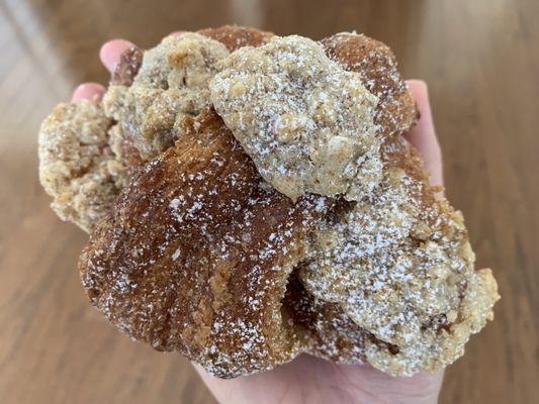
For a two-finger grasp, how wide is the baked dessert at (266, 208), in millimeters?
Roughly 145 millimeters.
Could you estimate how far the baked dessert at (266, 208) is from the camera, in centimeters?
Roughly 22 centimeters.
